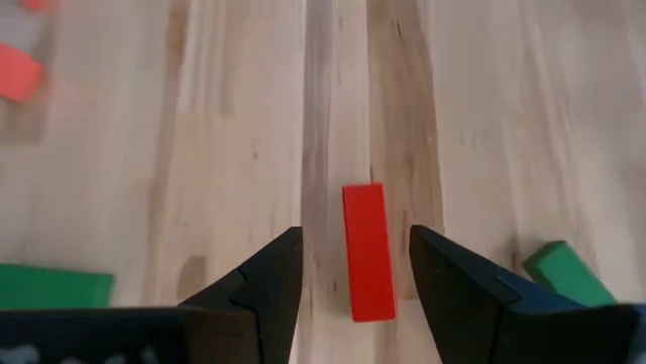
Question: Is this statement false or true: the red block at x=364, y=207 is not to the right of the green block at x=36, y=287?
Answer: false

Question: If a tool sweeps the red block at x=364, y=207 leftward in the camera image, does the red block at x=364, y=207 get closer to the green block at x=36, y=287?
Answer: yes

